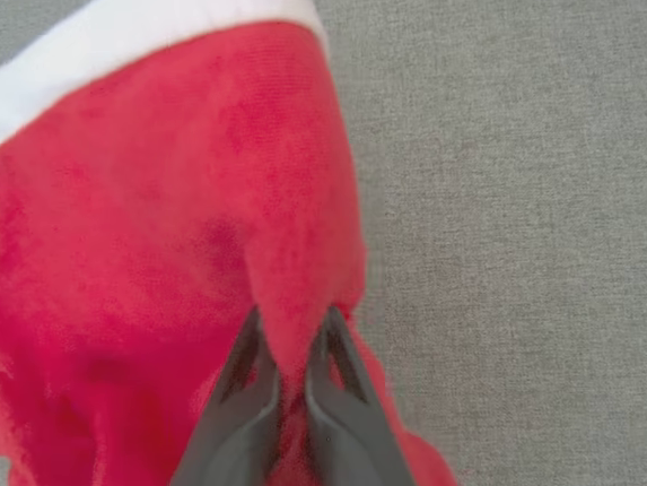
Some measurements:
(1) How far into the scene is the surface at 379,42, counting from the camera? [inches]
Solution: 9.3 in
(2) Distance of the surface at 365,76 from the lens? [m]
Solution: 0.233 m
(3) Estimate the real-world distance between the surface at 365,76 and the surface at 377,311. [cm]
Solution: 9.9 cm
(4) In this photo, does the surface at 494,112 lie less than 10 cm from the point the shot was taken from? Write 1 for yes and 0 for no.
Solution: 0
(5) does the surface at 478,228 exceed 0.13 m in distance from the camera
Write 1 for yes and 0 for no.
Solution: 1
